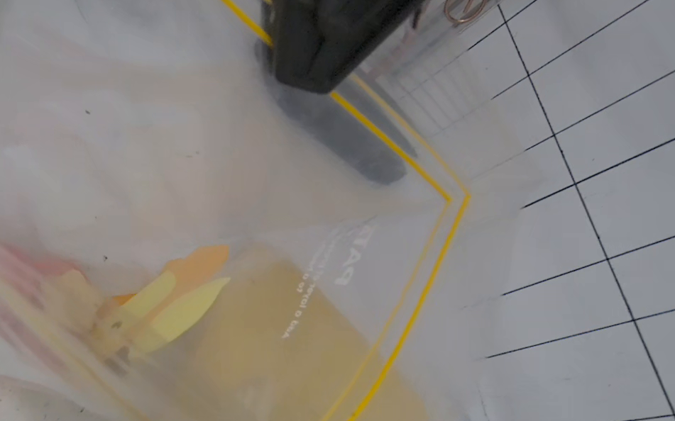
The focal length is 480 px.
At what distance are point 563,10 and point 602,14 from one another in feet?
0.13

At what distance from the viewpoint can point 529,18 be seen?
66.7cm

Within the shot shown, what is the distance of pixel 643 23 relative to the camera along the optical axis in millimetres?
593

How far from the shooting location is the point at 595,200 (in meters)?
0.57

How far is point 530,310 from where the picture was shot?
0.57 metres

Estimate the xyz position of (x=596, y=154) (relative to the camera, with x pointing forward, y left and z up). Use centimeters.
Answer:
(58.0, -24.4, 4.6)

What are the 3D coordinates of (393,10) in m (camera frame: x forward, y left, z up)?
(0.110, -0.009, 0.037)

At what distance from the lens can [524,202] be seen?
60.3cm

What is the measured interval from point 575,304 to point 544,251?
0.06 metres

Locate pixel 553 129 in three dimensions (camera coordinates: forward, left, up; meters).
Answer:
(0.612, -0.216, 0.075)

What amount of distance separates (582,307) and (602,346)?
0.04 m

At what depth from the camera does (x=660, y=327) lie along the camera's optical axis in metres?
0.51

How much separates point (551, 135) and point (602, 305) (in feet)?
0.58

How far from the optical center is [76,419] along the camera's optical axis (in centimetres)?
20.0

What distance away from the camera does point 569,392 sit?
1.725 ft

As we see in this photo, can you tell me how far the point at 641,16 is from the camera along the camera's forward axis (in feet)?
1.95
